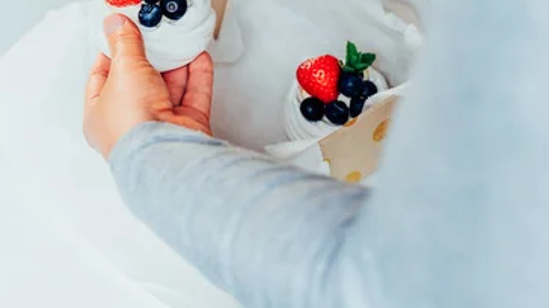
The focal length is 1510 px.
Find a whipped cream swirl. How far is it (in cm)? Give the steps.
Position in the image: (168, 32)
Endpoints: (91, 26), (213, 30)
Span in the image = √((213 - 91)² + (30 - 26)²) = 122 px
Real span ≈ 7.5 cm
Depth = focal length × real span / span in the image = 1510 × 7.5 / 122 = 92.8 cm
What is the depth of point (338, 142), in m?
0.875
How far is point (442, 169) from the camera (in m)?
0.586
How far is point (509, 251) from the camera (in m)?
0.589
